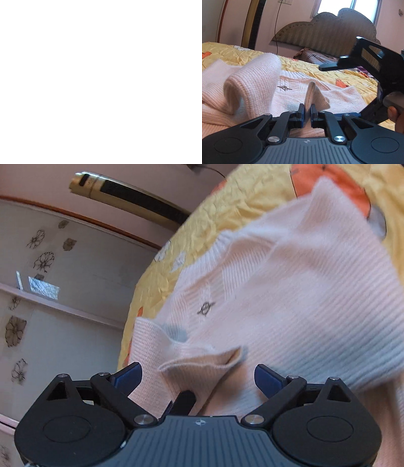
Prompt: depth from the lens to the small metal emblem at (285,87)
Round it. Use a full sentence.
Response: Measured from the camera, the small metal emblem at (285,87) is 29 centimetres away.

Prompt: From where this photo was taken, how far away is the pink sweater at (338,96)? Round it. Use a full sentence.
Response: In this image, the depth of the pink sweater at (338,96) is roughly 32 centimetres.

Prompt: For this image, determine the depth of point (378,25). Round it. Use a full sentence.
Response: From the lens, point (378,25) is about 145 centimetres away.

